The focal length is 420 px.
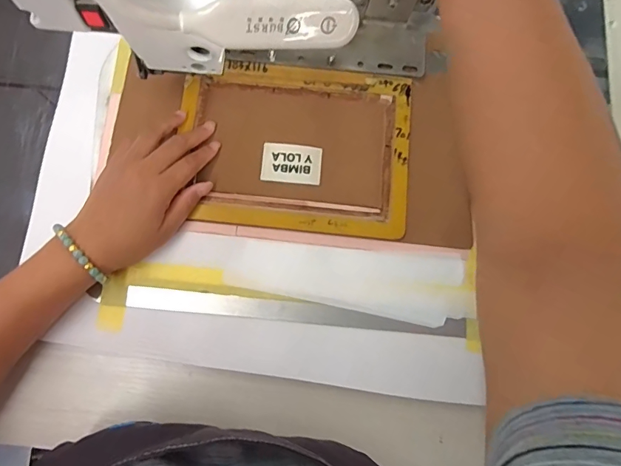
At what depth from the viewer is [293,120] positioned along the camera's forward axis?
0.429 metres

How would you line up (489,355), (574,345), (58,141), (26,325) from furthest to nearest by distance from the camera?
(58,141) → (26,325) → (489,355) → (574,345)

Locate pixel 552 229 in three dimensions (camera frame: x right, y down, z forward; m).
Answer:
(0.135, -0.002, 0.248)

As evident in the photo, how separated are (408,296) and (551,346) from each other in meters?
0.170

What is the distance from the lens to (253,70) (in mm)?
427

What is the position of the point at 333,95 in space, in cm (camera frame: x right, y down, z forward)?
(2.3, -14.1, 43.6)

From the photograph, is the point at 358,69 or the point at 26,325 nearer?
the point at 26,325

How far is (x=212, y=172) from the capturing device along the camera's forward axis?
40.8cm

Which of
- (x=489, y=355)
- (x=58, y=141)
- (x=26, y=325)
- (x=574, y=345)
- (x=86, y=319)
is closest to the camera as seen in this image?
(x=574, y=345)

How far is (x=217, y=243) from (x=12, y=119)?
0.249 m

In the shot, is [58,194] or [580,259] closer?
[580,259]

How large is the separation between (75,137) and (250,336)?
282 mm

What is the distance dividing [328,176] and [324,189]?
0.59 inches

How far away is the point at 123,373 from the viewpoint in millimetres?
377

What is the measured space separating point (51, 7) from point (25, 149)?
17.6 cm

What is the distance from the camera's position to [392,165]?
0.425m

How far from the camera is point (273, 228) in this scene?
403mm

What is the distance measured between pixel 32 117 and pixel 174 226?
0.645 ft

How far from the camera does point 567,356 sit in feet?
0.748

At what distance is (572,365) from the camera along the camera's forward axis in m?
0.226

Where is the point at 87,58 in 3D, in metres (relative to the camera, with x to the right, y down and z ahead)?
(-0.243, -0.190, 0.441)

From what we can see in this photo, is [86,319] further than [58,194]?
No

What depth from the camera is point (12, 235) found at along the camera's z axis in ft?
1.252
